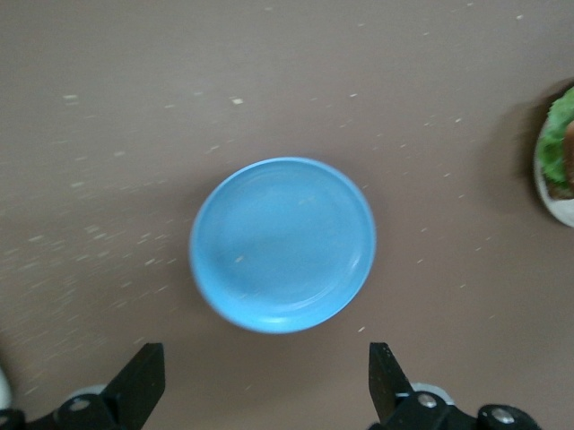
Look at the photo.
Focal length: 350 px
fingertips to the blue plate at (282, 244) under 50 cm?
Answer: Yes
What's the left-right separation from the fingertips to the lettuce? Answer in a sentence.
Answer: Seen from the wrist camera, the lettuce is offset from the fingertips by 30.3 cm right.
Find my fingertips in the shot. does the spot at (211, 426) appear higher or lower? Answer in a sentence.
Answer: The spot at (211, 426) is lower in the shot.
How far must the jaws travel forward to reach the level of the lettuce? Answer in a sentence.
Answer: Along where the gripper points, the separation between its tips and the lettuce is 22.4 cm.
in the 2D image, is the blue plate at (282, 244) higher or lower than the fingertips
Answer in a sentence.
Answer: In the 2D image, the blue plate at (282, 244) appears higher than the fingertips.
